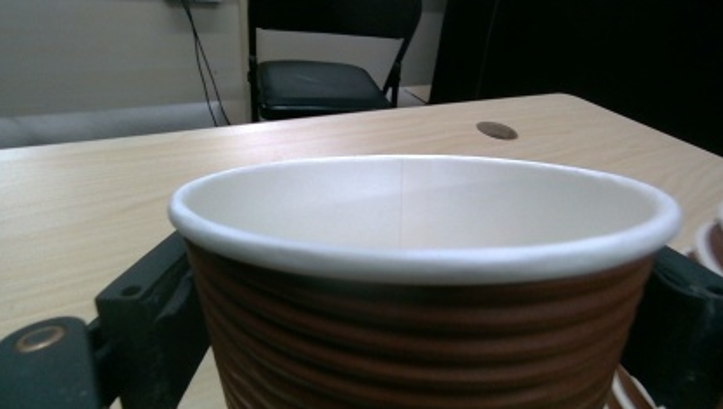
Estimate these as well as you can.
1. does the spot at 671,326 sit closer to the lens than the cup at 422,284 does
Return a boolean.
false
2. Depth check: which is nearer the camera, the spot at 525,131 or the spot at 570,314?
spot at 570,314
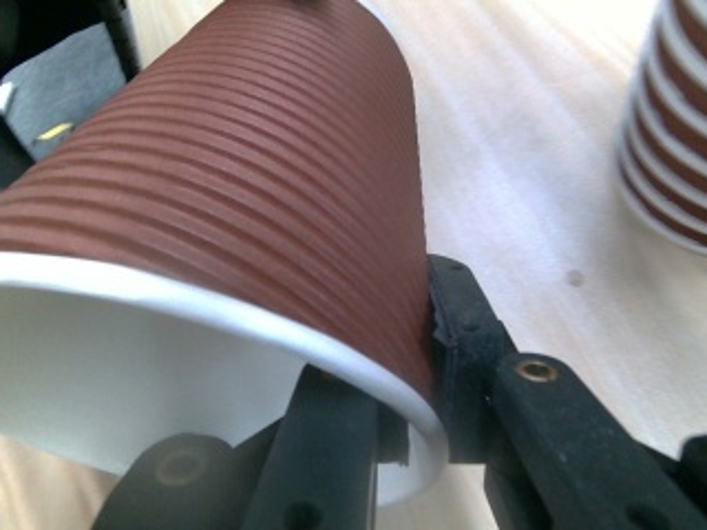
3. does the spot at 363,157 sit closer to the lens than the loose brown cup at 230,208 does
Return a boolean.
false
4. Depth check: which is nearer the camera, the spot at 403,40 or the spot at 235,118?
spot at 235,118
